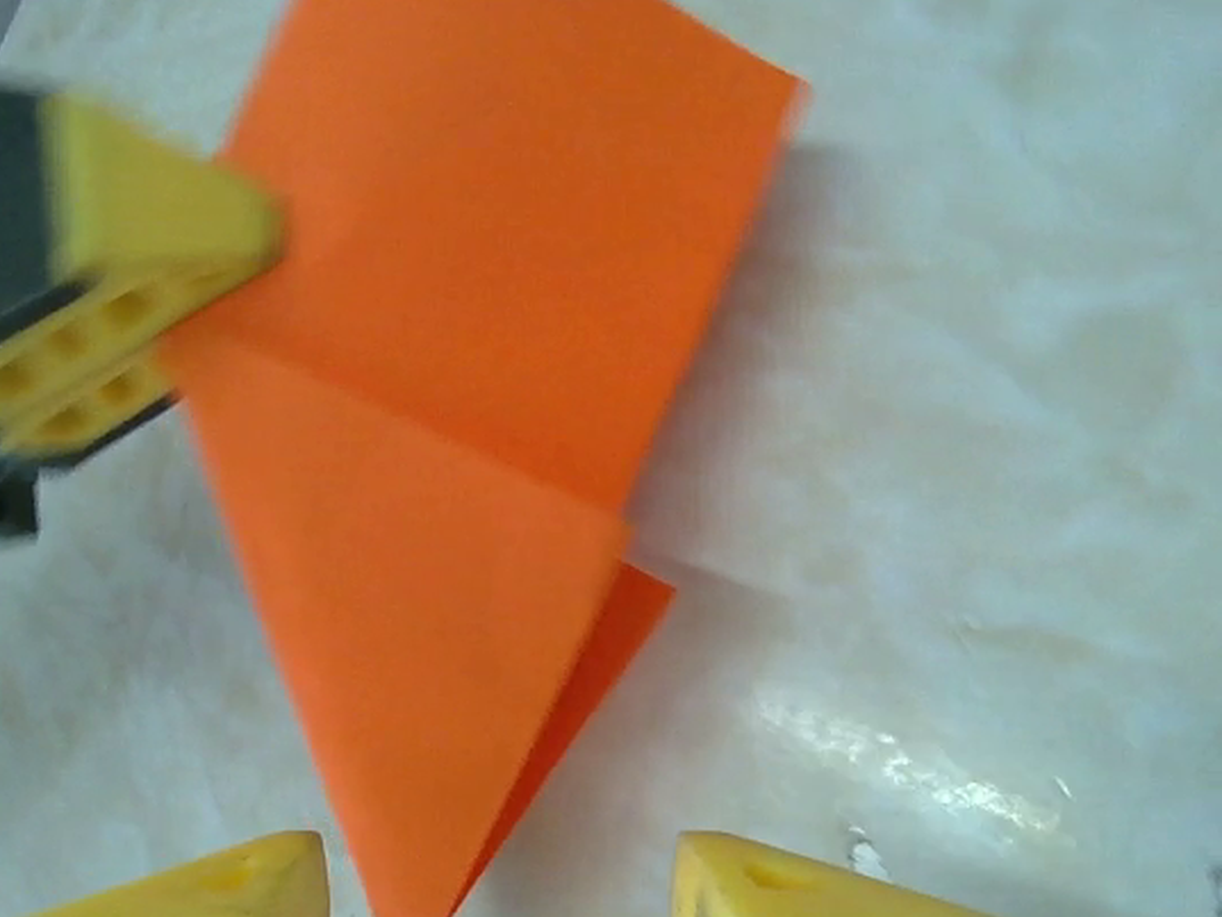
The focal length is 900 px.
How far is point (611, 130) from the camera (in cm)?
17.2
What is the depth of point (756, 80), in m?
0.176
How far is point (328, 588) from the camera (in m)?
0.160
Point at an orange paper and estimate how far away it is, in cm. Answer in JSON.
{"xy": [522, 171], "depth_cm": 16.9}
